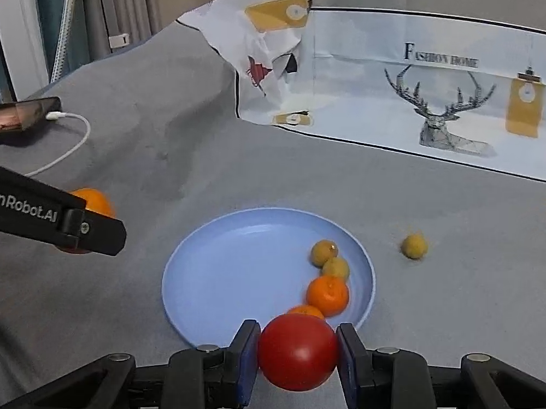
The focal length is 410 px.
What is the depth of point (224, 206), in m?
0.483
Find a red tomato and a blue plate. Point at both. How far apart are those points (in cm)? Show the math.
Red tomato: pixel (298, 348), depth: about 12.0 cm
Blue plate: pixel (243, 265), depth: about 40.2 cm
Difference in the image plane: about 5.5 cm
Depth difference = 40.2 - 12.0 = 28.2 cm
Straight-line distance = sqrt(difference in the image plane^2 + depth difference^2) = sqrt(5.5^2 + 28.2^2) = 28.7 cm
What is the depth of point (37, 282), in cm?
31.4
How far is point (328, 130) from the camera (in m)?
0.621
